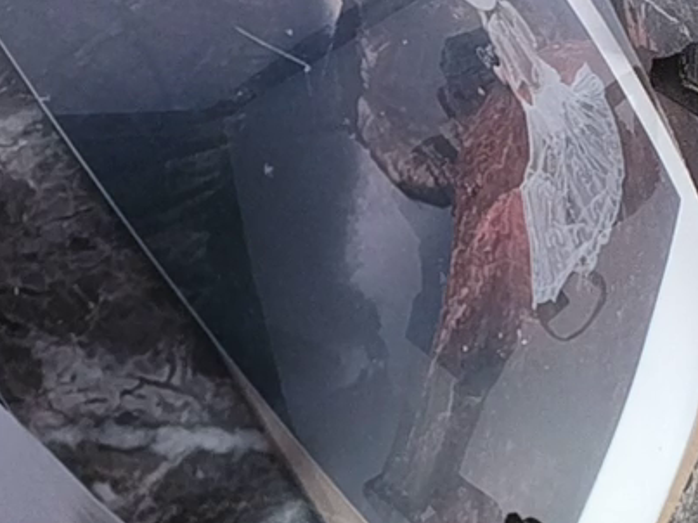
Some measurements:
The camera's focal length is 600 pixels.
**Question:** depth of the surface at (671, 4) relative to the surface at (499, 506), how much more
Report lengths in meters.
**Answer:** It's 0.204 m farther away.

**Question:** How far does the camera sit from the surface at (690, 302) in meters?
**Answer:** Roughly 0.263 m from the viewpoint.

**Question:** Tell me the depth offset from the surface at (369, 260) to the surface at (475, 37). Report lengths in meters.
**Answer:** About 0.043 m.

**Question:** How far is the surface at (671, 4) from the surface at (499, 506) in meters?
**Answer:** Around 0.377 m, point to point.

**Question:** Depth-wise, which is further back, the surface at (534, 368) or the surface at (354, 331)?
**Answer:** The surface at (534, 368).

